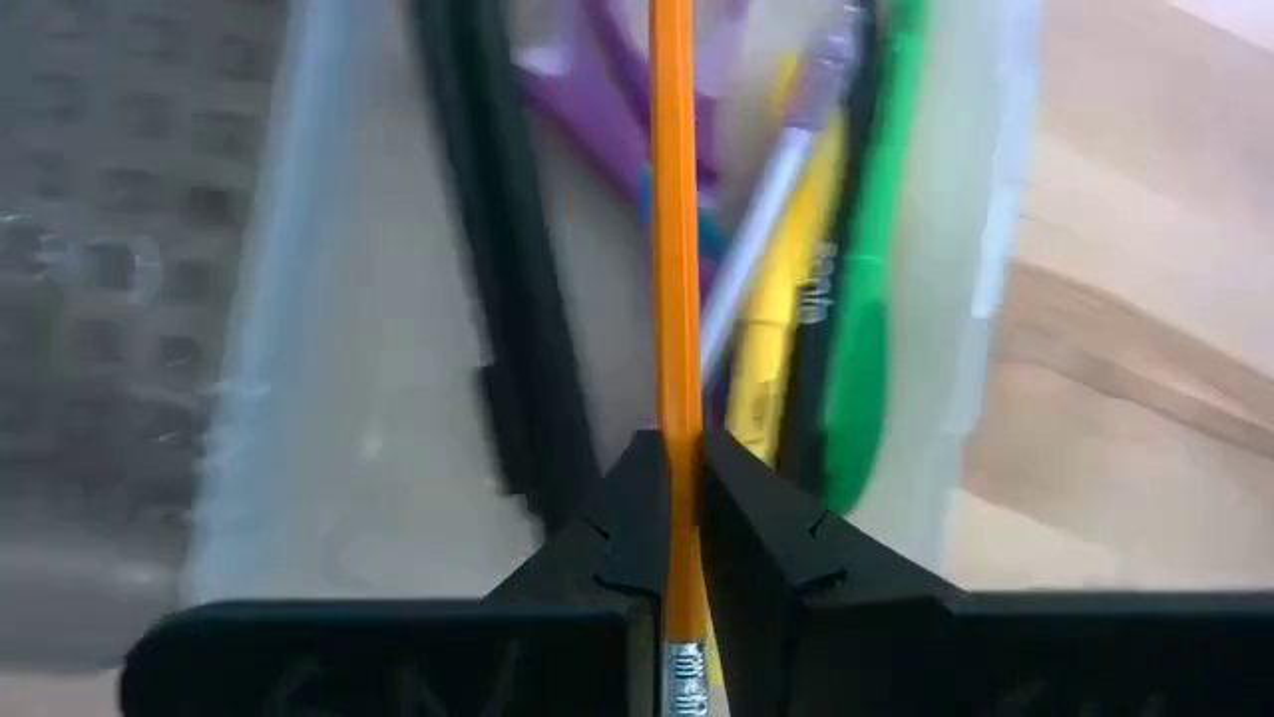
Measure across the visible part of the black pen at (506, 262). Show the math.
Actual size ≈ 1.8 cm
Endpoints: (472, 269), (554, 254)
Apparent size = sqrt((554 - 472)^2 + (269 - 254)^2) = 83 px
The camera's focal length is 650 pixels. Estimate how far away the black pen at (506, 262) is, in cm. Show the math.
Depth = focal length * actual size / apparent size = 650 * 1.8 / 83 = 14.1 cm
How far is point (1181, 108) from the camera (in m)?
0.161
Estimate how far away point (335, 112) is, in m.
0.150
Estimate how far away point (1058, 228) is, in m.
0.161
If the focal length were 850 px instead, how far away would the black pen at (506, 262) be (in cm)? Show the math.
Depth = focal length * actual size / apparent size = 850 * 1.8 / 83 = 18.4 cm
